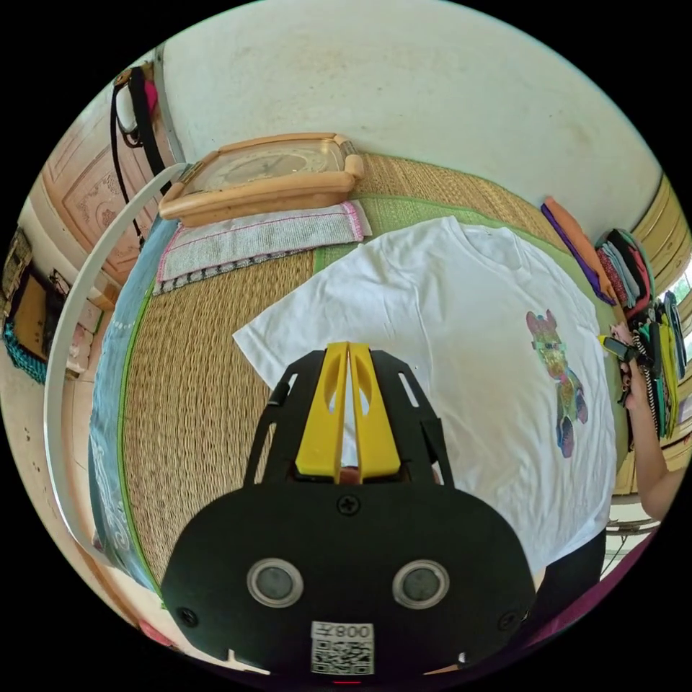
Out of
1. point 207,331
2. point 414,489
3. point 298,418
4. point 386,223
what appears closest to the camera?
point 414,489

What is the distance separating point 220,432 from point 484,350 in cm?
36.2

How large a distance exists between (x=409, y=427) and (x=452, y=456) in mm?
188

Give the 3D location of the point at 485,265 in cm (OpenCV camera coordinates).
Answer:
(26.5, -16.8, 31.8)

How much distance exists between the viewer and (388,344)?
0.24 m

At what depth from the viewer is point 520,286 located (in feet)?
1.03

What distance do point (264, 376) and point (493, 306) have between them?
365mm

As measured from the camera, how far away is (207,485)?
172 mm

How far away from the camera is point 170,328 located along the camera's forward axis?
9.04 inches

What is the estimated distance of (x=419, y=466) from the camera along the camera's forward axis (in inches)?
2.37

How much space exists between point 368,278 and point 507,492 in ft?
1.18

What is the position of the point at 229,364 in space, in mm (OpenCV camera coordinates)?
(-146, 15, 225)

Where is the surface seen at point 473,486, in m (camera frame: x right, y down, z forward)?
(0.155, 0.167, 0.190)

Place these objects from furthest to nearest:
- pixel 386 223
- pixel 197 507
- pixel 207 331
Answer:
pixel 386 223
pixel 207 331
pixel 197 507

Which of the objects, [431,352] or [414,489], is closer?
[414,489]

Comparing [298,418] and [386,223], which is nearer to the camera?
[298,418]

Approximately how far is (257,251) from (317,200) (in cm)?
14.6

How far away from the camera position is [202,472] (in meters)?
0.18

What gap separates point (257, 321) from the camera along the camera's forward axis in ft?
0.79

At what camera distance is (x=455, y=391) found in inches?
9.08

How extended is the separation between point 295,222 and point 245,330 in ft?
0.62

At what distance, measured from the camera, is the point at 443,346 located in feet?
0.81

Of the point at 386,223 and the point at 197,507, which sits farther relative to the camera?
the point at 386,223
